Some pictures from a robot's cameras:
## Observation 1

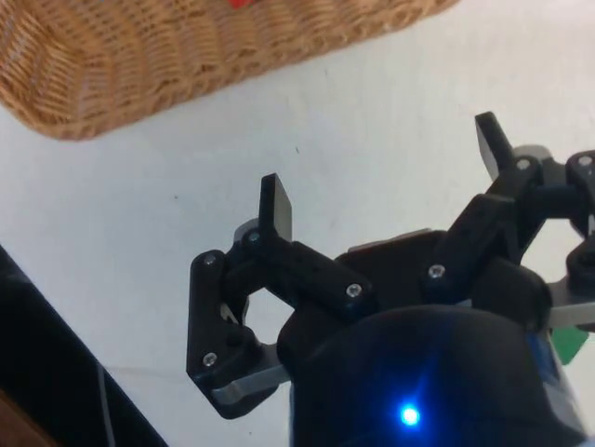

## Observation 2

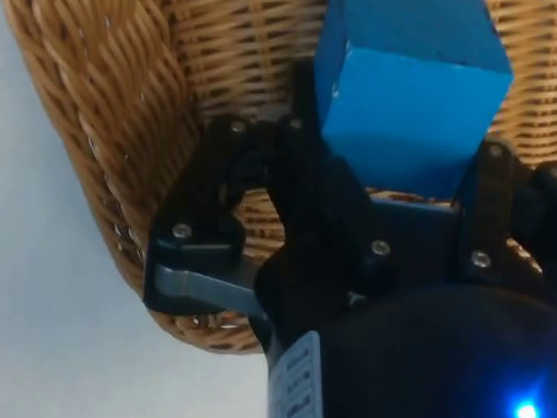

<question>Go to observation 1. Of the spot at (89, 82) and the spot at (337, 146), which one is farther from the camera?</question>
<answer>the spot at (337, 146)</answer>
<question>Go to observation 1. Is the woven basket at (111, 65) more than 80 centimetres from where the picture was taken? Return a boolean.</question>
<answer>false</answer>
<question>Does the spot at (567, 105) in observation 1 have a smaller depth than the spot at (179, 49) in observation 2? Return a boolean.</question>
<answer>false</answer>
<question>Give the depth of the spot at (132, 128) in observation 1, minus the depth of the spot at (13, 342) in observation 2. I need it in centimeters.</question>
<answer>6.2 centimetres</answer>
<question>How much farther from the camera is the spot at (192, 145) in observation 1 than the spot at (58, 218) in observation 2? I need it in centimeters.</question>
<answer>12.8 centimetres</answer>
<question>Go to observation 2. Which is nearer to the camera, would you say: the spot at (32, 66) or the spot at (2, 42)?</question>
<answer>the spot at (32, 66)</answer>
